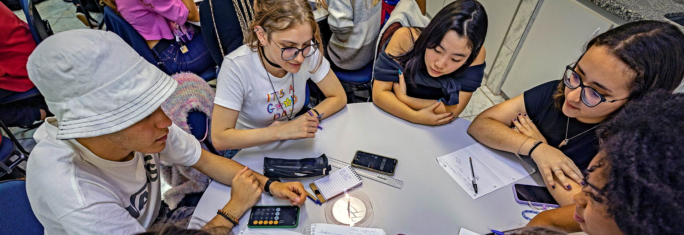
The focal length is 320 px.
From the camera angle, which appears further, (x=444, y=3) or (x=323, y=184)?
(x=444, y=3)

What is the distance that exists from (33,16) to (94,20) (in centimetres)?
252

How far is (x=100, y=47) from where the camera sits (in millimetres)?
728

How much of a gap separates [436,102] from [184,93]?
44.3 inches

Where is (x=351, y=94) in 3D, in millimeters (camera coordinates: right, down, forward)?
(67, -171, 2328)

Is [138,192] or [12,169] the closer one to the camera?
[138,192]

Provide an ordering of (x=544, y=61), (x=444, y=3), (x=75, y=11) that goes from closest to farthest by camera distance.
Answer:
(x=544, y=61)
(x=444, y=3)
(x=75, y=11)

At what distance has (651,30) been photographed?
1.07 m

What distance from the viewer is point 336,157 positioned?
127 cm

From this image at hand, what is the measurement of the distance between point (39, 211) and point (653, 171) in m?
1.40

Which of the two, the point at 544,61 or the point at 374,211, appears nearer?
the point at 374,211

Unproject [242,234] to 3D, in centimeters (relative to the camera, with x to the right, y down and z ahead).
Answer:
(-31, 37, 100)

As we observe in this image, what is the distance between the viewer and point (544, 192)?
120 centimetres

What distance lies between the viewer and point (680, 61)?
41.7 inches

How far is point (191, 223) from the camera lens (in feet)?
3.36

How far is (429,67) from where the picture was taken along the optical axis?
1565 mm

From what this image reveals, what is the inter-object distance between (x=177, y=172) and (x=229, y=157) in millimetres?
275

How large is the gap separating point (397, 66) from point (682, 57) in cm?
104

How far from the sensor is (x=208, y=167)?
4.09 feet

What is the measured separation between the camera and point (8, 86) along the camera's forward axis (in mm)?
1878

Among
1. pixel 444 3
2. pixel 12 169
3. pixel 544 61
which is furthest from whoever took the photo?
pixel 444 3

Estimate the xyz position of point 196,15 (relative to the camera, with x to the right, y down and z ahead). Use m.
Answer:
(-1.06, -0.74, 2.31)

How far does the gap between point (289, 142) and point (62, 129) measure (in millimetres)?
742
